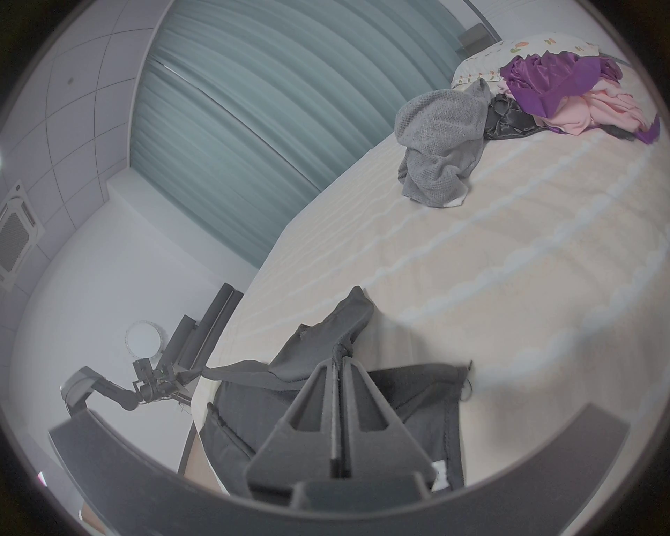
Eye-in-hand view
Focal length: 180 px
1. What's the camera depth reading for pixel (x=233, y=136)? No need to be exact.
127 centimeters.
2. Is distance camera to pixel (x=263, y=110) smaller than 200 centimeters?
Yes.
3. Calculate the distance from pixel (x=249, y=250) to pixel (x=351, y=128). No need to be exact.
197 centimeters.
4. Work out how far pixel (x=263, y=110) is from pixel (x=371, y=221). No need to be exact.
151 centimeters.
